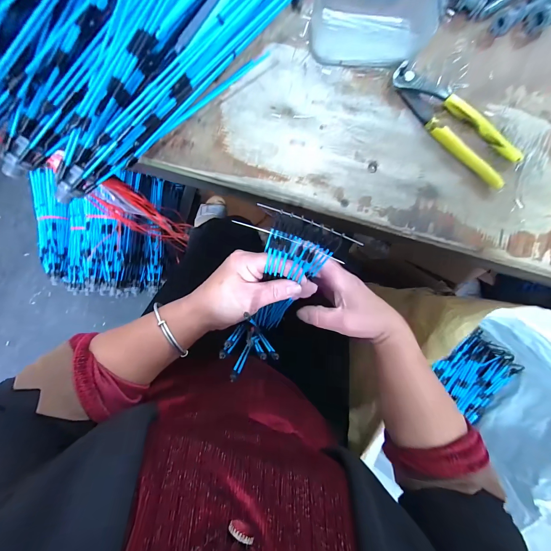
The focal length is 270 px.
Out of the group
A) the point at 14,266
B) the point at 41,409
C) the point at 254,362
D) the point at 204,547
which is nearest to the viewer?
the point at 204,547

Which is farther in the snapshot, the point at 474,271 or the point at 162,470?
the point at 474,271

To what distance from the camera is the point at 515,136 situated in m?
0.305

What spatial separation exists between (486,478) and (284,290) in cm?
26.2

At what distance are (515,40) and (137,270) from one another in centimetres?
80.8

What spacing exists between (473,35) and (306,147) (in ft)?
0.802

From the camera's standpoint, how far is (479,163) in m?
0.287

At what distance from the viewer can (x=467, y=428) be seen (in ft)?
0.911

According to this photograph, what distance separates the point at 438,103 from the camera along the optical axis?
0.952ft

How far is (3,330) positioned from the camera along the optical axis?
39.47 inches

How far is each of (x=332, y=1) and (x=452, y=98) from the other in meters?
0.164

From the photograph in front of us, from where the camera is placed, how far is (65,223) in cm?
71.1

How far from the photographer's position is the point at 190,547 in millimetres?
137

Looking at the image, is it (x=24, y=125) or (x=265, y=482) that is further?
(x=24, y=125)

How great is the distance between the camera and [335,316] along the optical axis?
282mm

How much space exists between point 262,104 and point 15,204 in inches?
48.21

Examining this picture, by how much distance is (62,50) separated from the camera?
0.712 feet

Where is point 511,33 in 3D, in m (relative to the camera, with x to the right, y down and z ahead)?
(0.277, -0.285, 0.313)

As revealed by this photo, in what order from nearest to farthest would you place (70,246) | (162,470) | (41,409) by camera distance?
(162,470)
(41,409)
(70,246)

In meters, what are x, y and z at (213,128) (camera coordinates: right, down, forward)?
(-0.063, -0.149, 0.270)

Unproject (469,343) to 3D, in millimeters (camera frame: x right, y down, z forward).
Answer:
(421, 149, 579)

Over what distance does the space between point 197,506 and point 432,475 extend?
22.9 cm

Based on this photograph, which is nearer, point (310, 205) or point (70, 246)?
point (310, 205)
